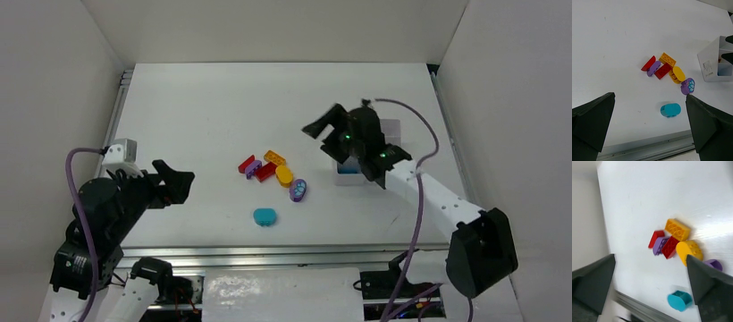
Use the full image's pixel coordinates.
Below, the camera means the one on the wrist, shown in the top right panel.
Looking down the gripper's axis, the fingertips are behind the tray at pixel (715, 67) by 29.4 cm.
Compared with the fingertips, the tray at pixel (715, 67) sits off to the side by 24.3 cm right.
